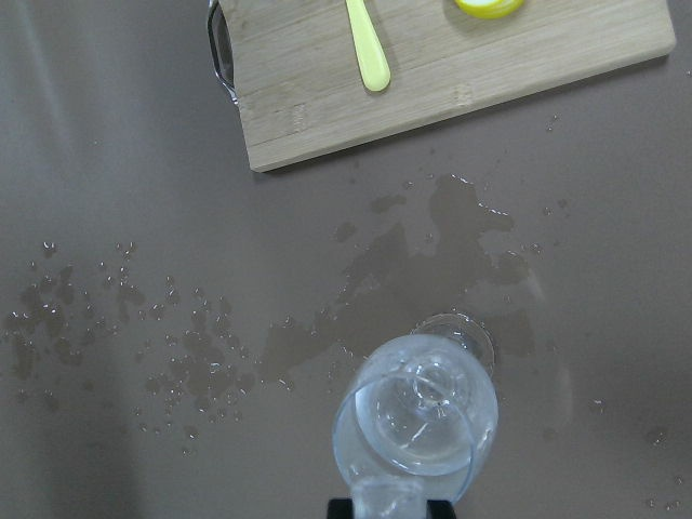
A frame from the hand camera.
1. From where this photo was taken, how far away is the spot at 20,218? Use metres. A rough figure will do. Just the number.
0.53
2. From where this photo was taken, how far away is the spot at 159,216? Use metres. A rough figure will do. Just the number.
0.48
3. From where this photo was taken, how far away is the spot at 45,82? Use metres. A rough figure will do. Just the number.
0.52
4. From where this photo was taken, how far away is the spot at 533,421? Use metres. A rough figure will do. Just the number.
0.38
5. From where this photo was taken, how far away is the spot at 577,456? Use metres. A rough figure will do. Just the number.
0.37
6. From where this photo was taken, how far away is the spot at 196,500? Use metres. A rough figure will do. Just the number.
0.47
